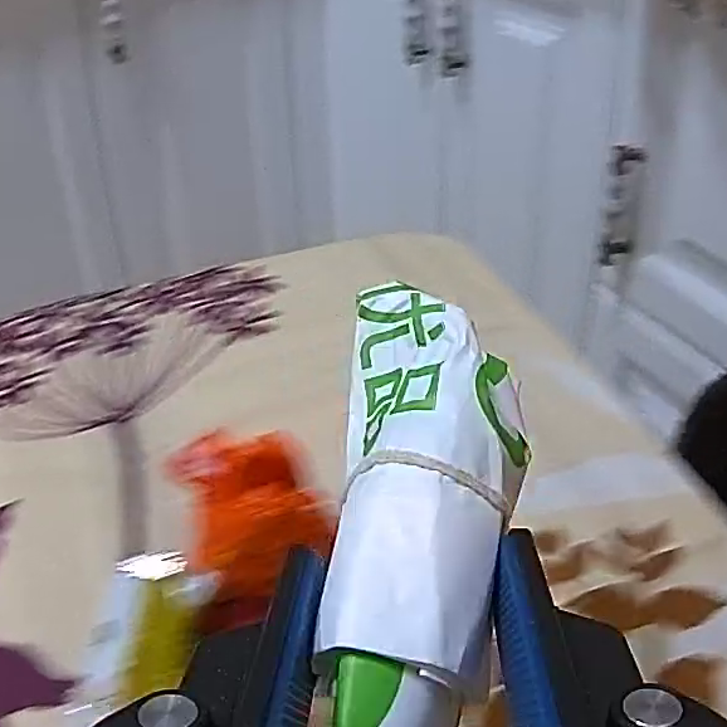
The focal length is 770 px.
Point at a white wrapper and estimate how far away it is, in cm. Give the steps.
Pixel: (434, 411)
Edges: (350, 481), (514, 501)
Size in the image = sqrt((514 - 350)^2 + (501 - 481)^2) = 165 px
True size: about 2.6 cm
Distance = focal length * true size / size in the image = 770 * 2.6 / 165 = 12.1 cm
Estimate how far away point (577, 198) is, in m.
0.733
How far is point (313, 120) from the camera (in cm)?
114.7
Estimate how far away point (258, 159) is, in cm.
113.9
